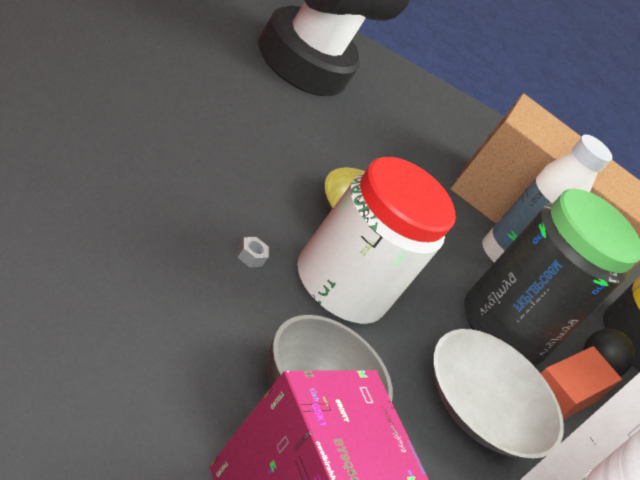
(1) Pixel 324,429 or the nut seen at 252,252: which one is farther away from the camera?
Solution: The nut seen at 252,252
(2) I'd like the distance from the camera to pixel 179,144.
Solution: Approximately 78.5 centimeters
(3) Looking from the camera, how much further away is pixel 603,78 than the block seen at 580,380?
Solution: Approximately 305.4 centimeters
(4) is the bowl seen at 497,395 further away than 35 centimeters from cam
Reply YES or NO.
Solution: YES
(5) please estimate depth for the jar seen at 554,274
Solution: Approximately 74.9 centimeters
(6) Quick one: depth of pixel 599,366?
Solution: Approximately 81.3 centimeters
